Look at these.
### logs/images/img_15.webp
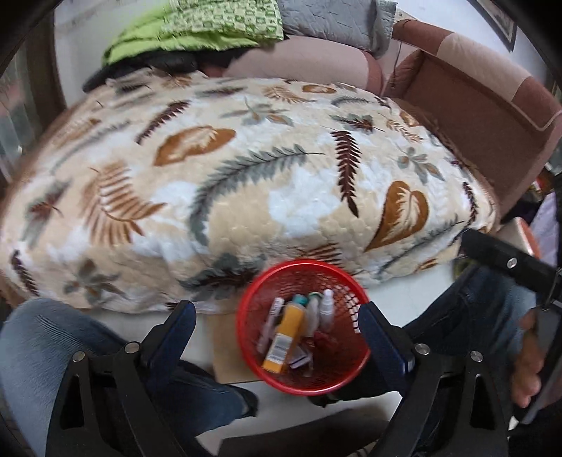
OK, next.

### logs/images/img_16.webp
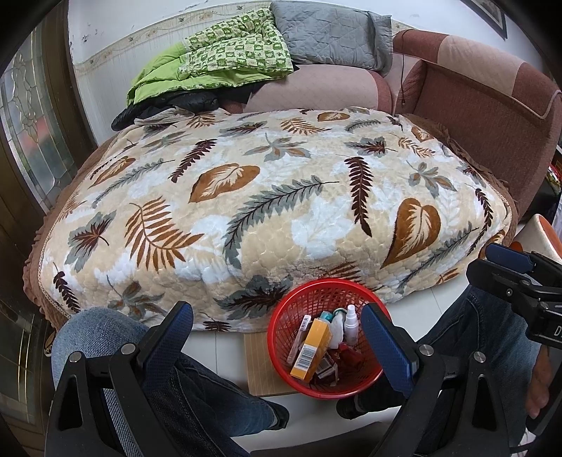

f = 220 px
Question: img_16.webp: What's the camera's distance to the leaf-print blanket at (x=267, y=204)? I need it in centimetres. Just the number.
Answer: 35.1

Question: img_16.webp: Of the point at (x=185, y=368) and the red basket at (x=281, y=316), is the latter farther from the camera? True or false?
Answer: true

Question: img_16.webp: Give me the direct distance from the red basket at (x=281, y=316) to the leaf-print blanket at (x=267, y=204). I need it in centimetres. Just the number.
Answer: 19.0

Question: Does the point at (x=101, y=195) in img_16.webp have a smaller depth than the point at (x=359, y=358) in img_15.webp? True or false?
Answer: false

